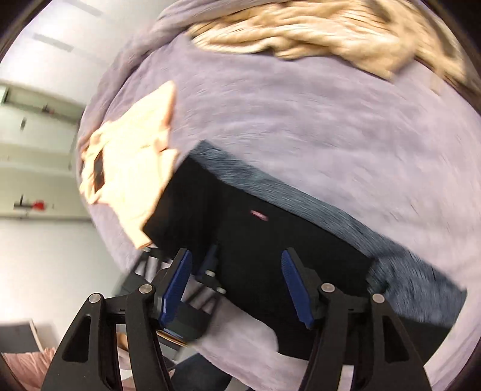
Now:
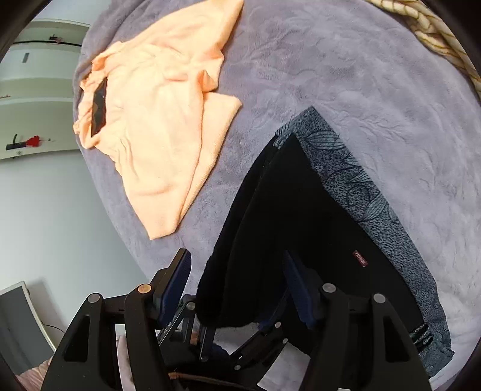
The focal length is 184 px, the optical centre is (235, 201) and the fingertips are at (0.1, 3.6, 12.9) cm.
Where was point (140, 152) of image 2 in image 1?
[129, 195]
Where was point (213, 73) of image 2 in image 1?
[164, 138]
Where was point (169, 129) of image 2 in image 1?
[143, 176]
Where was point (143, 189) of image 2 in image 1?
[132, 216]
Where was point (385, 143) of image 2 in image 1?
[258, 141]
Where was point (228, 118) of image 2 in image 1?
[172, 161]
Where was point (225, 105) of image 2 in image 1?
[170, 154]
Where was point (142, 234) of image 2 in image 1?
[132, 251]
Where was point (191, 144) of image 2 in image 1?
[155, 181]
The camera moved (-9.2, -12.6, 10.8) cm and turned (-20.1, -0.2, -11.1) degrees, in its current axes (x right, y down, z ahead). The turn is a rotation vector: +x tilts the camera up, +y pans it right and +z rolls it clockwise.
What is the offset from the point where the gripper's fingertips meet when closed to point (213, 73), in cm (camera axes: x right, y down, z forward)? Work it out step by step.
Match in image 1: (164, 138)
Lens distortion: too large to triangulate
Estimated depth ≈ 20.2 cm
Right of the camera ≈ -3.0 cm
Down from the camera ≈ -17.1 cm
From the fingertips = (right, down, depth) - fingertips = (-3.0, -17.1, 20.2) - (0.1, 3.6, 12.9) = (-3.1, -20.7, 7.3) cm
Would the fingertips close on that exact spot? no
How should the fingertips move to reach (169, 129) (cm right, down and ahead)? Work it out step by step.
Match in image 1: (143, 176)
Lens distortion: noticeable, but triangulation still works here
Without the rotation = (143, 176) rotated by (20.1, 0.2, 11.1) degrees = (145, 83)
Disparity in y = 83 - 129 = -46 px
Pixels from centre = 83 - 201 = -118 px
Depth = (focal length * move down - pixels from centre * move ahead) / disparity = (184 * (-12.6) - (-118) * 10.8) / (-46) = (-2318.4 - (-1274.4)) / (-46) = -1044 / (-46) = 22.7 cm
Right of the camera ≈ -9.2 cm
Down from the camera ≈ -9.9 cm
From the fingertips = (right, down, depth) - fingertips = (-9.2, -9.9, 22.7) - (0.1, 3.6, 12.9) = (-9.3, -13.5, 9.8) cm
Would the fingertips close on that exact spot? no
